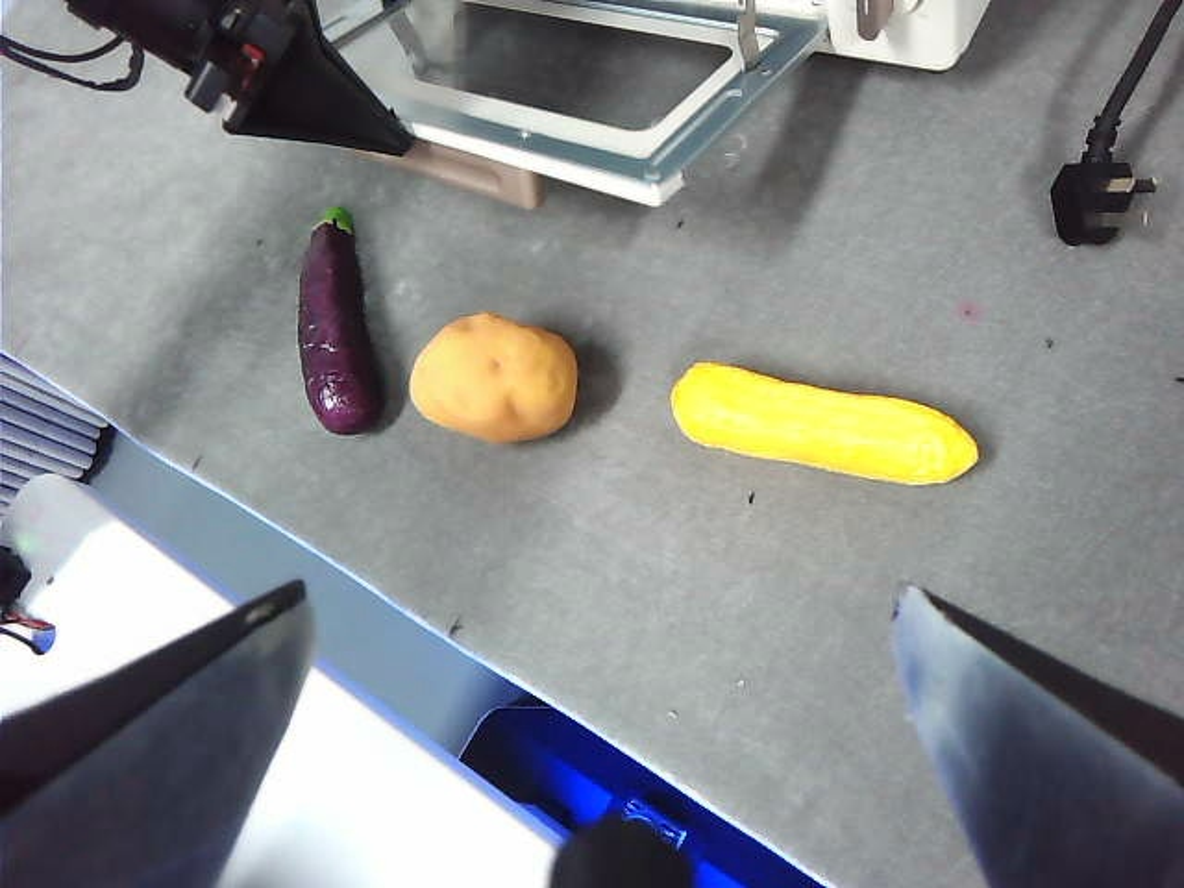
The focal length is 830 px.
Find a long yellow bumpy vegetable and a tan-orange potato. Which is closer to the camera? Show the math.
Long yellow bumpy vegetable: at (824, 422), depth ≈ 35.7 cm
Tan-orange potato: at (493, 376), depth ≈ 40.1 cm
Depths: 35.7 < 40.1
Closer to the camera: long yellow bumpy vegetable
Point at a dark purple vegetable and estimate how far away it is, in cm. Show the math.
Location: (339, 332)
Endpoints: (299, 329), (364, 317)
Size in pixels = √((364 - 299)² + (329 - 317)²) = 66 px
Real size ≈ 3.8 cm
Distance = focal length × real size / size in pixels = 830 × 3.8 / 66 = 47.8 cm
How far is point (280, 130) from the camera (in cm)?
41.0
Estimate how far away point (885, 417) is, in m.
0.350
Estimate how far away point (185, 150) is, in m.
0.632
